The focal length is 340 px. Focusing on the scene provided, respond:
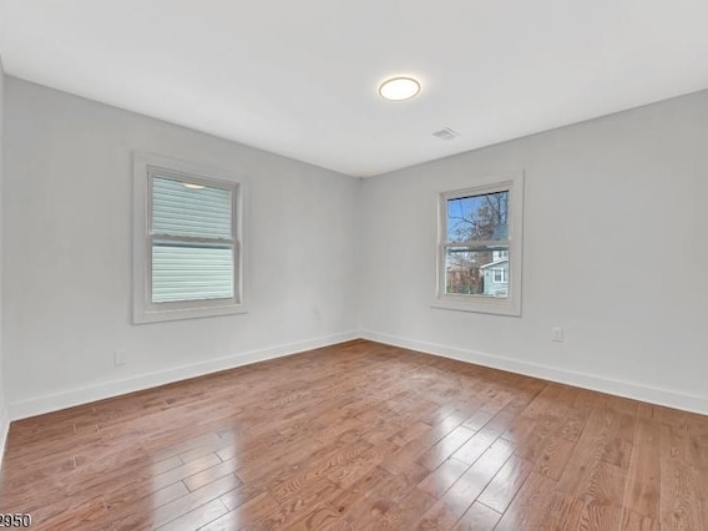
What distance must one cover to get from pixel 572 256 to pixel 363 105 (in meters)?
2.27

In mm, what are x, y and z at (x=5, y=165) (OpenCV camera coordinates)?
(-2348, -677, 2374)

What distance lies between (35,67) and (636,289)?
183 inches

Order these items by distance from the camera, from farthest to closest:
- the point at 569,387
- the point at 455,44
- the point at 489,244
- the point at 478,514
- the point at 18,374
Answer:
1. the point at 489,244
2. the point at 569,387
3. the point at 18,374
4. the point at 455,44
5. the point at 478,514

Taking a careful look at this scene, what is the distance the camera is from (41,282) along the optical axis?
251cm

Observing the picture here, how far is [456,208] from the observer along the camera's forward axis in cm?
402

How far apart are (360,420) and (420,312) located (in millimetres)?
2099

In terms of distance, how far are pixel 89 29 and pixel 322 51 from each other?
1.28 metres

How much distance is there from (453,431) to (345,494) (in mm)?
903

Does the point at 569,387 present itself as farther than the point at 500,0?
Yes

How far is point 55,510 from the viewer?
1.53m

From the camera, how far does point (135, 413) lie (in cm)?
251

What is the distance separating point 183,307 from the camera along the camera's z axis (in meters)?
3.28

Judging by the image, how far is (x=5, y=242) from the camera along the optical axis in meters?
2.37

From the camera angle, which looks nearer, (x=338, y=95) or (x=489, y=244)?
(x=338, y=95)

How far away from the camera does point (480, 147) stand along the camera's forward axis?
367 cm

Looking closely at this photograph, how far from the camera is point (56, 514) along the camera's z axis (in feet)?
4.93

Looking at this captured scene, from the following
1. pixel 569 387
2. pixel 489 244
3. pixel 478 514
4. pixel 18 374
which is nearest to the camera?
pixel 478 514

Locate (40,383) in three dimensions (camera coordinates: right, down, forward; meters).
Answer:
(-2.24, 0.84, 2.51)

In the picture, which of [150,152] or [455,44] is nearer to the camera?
[455,44]

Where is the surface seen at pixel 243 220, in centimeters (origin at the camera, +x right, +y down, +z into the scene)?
(-117, -48, 367)

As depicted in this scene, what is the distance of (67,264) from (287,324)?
2.13 m

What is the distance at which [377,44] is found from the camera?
6.56ft
